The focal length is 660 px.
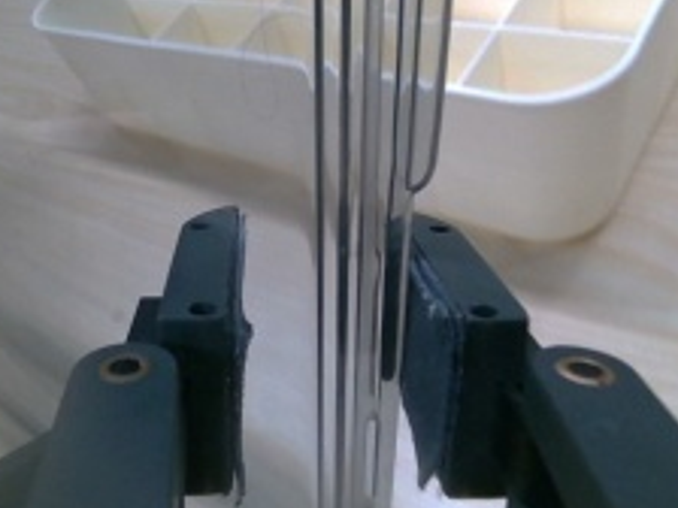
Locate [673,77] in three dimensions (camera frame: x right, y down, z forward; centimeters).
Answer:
(12.7, -6.9, 26.7)

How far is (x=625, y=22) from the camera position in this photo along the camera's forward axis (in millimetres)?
299

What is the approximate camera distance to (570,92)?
0.185 m

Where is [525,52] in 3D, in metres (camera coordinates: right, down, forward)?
(0.070, -0.077, 0.258)

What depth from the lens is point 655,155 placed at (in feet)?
0.867

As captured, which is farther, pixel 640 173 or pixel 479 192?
pixel 640 173

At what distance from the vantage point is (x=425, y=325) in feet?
0.280

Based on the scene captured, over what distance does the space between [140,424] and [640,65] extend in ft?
0.600

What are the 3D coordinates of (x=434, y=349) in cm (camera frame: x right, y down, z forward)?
(1.1, 1.1, 8.3)

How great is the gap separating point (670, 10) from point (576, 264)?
87mm

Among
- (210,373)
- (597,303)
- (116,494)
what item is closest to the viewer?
(116,494)

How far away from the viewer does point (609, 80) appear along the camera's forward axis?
18.4 cm

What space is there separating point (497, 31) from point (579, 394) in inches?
8.46

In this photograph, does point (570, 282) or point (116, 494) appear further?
point (570, 282)

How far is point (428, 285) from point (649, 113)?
0.628 ft

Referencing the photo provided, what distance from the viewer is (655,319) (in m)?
0.224

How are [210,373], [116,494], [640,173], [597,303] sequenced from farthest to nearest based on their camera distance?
[640,173]
[597,303]
[210,373]
[116,494]

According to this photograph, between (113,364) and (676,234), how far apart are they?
0.222 meters

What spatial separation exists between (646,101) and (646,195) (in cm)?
4.0

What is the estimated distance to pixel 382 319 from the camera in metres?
0.091

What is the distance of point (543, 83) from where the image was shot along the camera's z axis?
265mm

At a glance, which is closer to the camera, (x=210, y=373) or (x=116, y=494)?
(x=116, y=494)

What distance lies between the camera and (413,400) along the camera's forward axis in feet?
0.298
